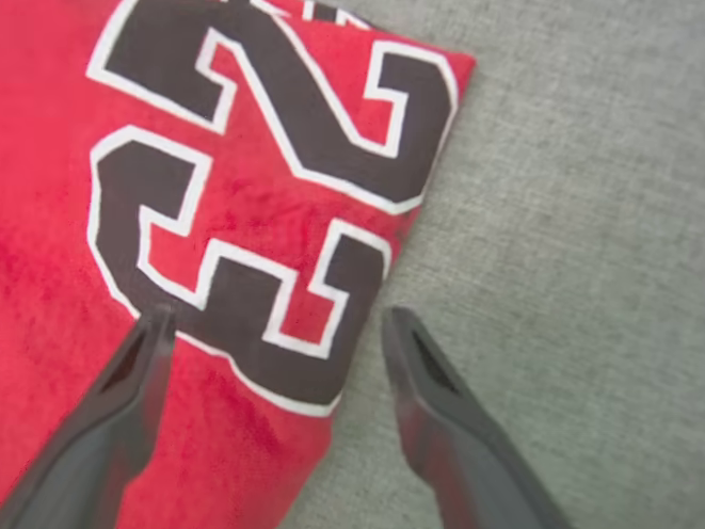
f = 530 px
Q: Please tell me the depth of the spot at pixel 512,66 as seen from the camera.
A: The depth is 13.6 cm.
Q: Estimate how far from the lens the spot at pixel 335,99 is.
A: The spot at pixel 335,99 sits about 12.5 cm away.
Q: Looking at this photo, what's the depth of the spot at pixel 346,384?
A: I'd estimate 13.9 cm.
Q: Estimate depth: the spot at pixel 538,238.
A: The depth is 13.4 cm.
Q: Now find how far the spot at pixel 512,66 is from the spot at pixel 41,301.
A: Estimated: 13.8 cm.
Q: how far is the spot at pixel 538,238 from the spot at pixel 529,189 in real life
A: Best guess: 1.2 cm.
